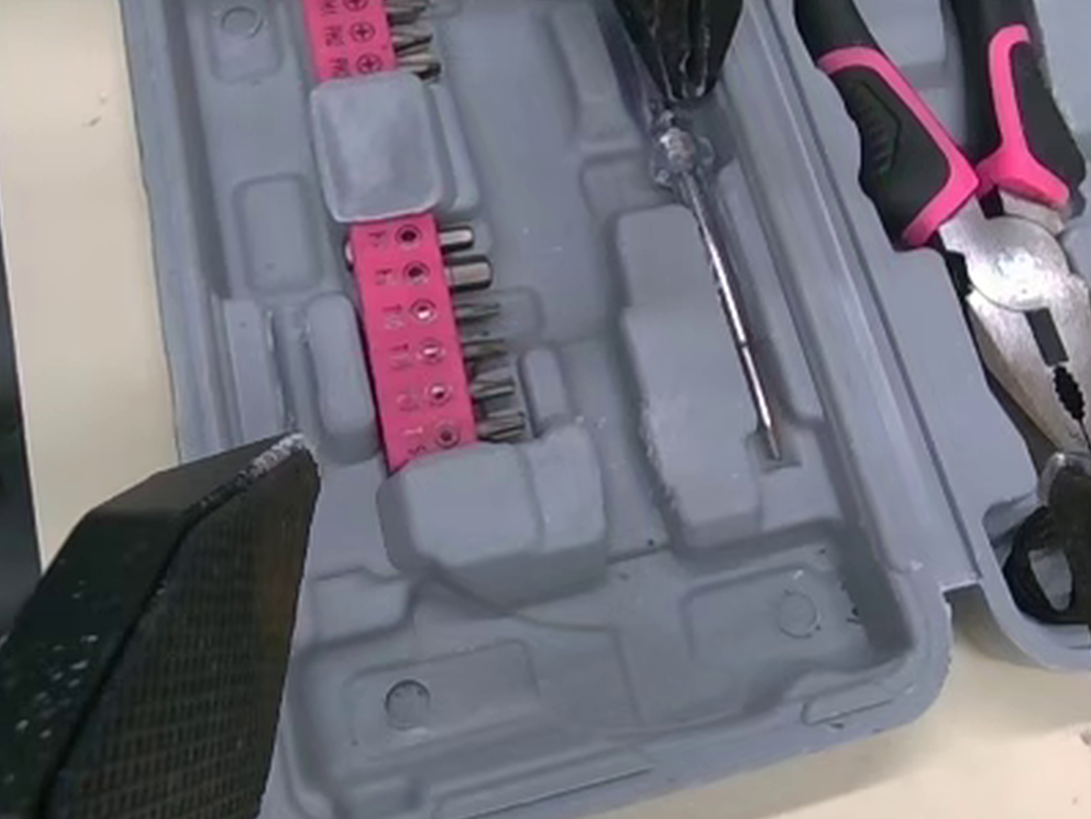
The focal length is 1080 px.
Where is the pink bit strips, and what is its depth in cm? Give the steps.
Position in the image: (445, 324)
Edge pixels: (367, 348), (458, 332)
Span in the image = sqrt((458 - 367)**2 + (348 - 332)**2) = 92 px
True span ~ 1.6 cm
Distance = focal length * true span / span in the image = 1080 * 1.6 / 92 = 18.8 cm
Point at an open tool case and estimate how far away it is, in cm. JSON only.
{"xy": [549, 694], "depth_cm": 17.8}
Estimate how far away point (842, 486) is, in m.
0.192
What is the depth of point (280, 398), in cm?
18.9
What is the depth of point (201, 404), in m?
0.185
